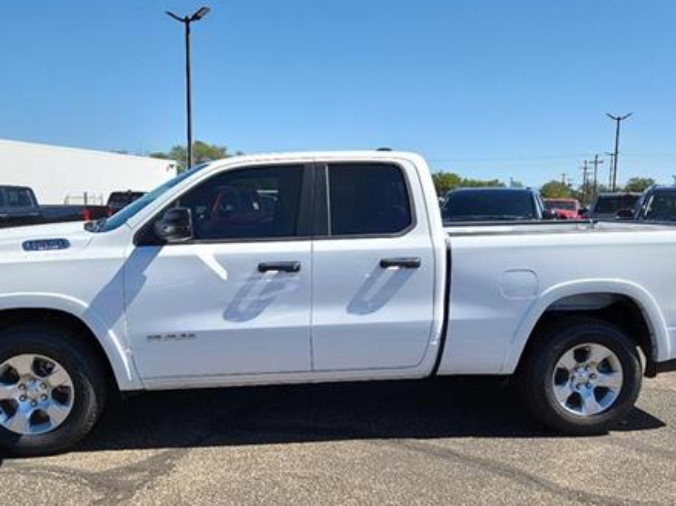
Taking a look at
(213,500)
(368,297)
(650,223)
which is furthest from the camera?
(650,223)

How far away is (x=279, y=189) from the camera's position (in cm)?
438

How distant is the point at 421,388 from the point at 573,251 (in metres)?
1.84

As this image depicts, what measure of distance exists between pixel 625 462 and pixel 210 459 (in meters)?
2.57

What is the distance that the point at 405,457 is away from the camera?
13.6 ft

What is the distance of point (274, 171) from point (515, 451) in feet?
7.78

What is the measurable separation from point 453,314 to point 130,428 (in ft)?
7.76

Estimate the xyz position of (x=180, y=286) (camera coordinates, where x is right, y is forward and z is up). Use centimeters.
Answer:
(-96, 406, -21)

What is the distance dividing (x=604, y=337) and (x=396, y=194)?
1.69m

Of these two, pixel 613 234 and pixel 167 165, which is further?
pixel 167 165

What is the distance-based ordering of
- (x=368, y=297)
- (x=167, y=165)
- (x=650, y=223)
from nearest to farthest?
(x=368, y=297)
(x=650, y=223)
(x=167, y=165)

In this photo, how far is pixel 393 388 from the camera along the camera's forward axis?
5.60 meters

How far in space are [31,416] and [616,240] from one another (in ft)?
12.8

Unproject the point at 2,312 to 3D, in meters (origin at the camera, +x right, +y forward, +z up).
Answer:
(-2.07, 4.08, -0.37)

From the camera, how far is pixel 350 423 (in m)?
4.74

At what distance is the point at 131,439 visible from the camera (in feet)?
14.5

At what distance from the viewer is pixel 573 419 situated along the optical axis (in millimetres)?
4525

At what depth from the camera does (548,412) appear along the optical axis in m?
4.51

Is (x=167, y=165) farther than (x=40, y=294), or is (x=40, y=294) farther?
(x=167, y=165)

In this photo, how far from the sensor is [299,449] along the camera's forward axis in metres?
4.25

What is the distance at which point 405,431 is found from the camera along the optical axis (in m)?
4.60

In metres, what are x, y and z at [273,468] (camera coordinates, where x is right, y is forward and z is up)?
(-0.39, 3.96, -1.29)
